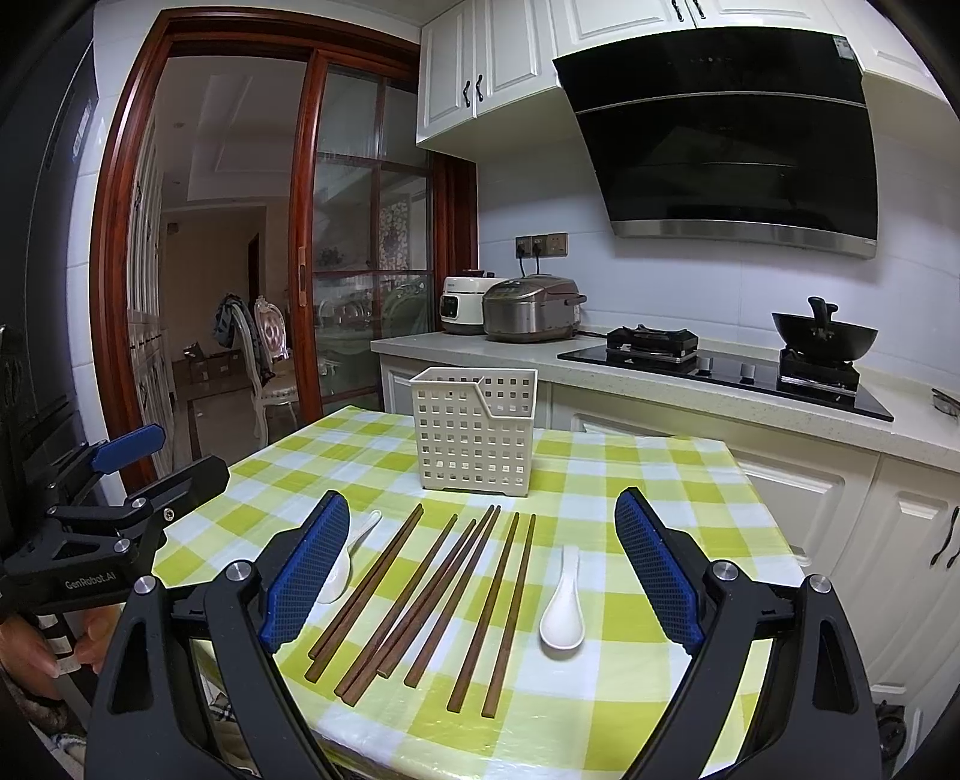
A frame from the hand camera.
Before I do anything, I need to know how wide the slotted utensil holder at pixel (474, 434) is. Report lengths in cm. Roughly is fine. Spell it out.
fourteen centimetres

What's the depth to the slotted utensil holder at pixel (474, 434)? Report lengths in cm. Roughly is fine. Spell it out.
forty-four centimetres

